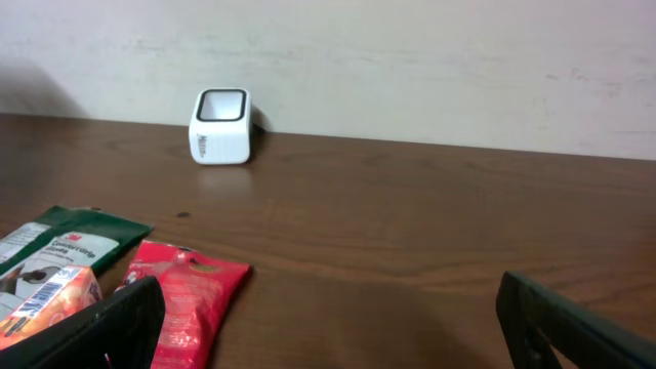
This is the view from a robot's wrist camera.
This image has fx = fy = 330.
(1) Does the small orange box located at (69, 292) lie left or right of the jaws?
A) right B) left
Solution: B
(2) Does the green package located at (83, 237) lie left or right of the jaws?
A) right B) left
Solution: B
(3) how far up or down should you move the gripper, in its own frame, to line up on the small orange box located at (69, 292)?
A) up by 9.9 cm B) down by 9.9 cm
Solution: B
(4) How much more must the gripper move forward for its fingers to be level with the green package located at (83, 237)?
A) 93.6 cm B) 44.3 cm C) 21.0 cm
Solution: C
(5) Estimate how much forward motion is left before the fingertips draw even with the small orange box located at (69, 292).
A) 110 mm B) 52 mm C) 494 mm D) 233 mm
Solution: A
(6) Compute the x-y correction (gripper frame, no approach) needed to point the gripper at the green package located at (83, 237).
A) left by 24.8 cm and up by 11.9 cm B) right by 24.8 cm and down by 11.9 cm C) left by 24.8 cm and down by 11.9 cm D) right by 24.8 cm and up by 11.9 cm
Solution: C
